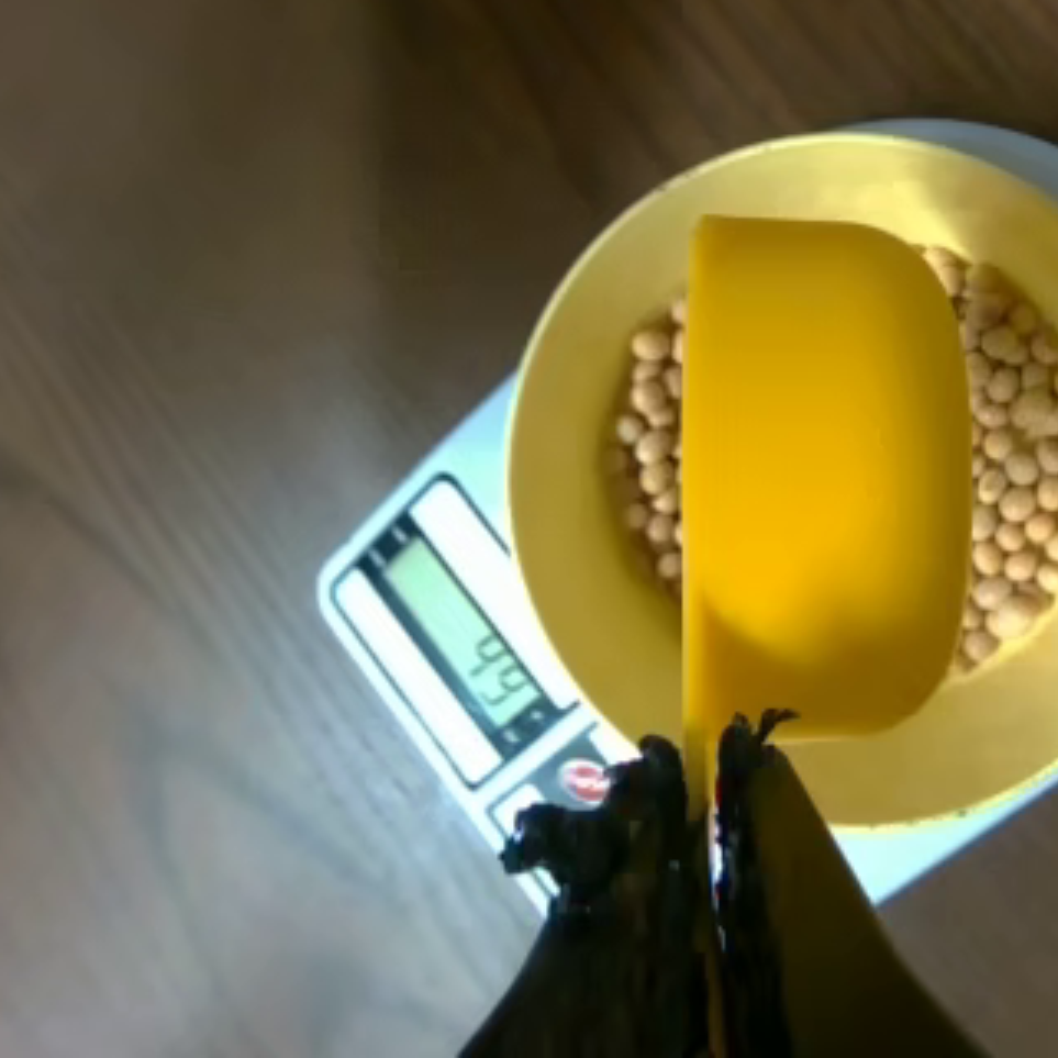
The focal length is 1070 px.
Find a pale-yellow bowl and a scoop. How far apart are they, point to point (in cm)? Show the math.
Pale-yellow bowl: pixel (1006, 723), depth ≈ 19.2 cm
Scoop: pixel (825, 430), depth ≈ 11.8 cm
Gap across the image ≈ 6.7 cm
Depth gap = 19.2 − 11.8 = 7.4 cm
Distance = √(gap across the image² + depth gap²) = √(6.7² + 7.4²) = 10.0 cm
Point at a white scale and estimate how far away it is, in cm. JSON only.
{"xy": [423, 598], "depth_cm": 28.1}
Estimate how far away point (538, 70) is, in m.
0.282
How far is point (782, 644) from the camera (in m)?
0.114
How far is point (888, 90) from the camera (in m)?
0.256
